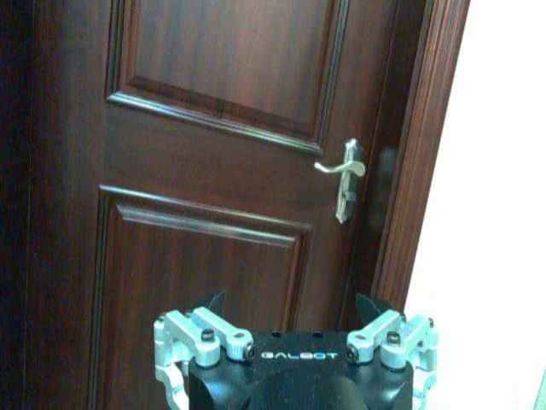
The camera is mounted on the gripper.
The range from the camera to the handle at (x=345, y=176) is 65.2 centimeters.
The range from the camera to the spot at pixel (x=364, y=50) is 62.1 centimeters.
The range from the camera to the spot at pixel (x=14, y=281) is 52.7 centimeters.
The range from the camera to the spot at pixel (x=508, y=330) is 70.9 centimeters.
The range from the camera to the spot at pixel (x=333, y=153) is 64.7 centimeters.
The range from the camera to the spot at pixel (x=39, y=308) is 57.5 centimeters.
